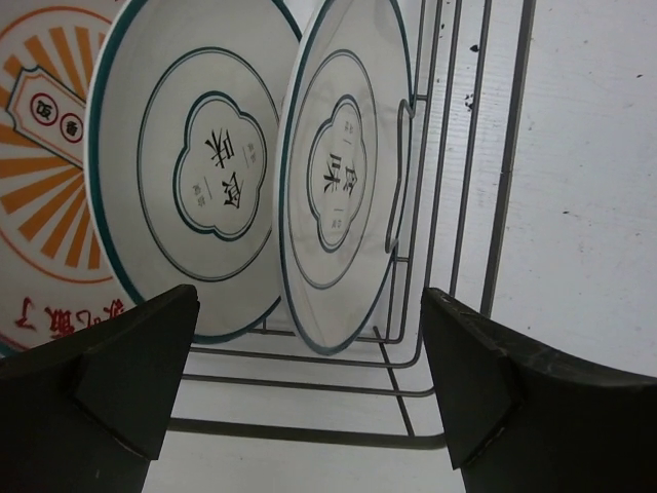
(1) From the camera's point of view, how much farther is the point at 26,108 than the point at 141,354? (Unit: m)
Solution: 0.046 metres.
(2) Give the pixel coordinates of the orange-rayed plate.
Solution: 41,175
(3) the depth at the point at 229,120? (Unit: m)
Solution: 0.203 metres.
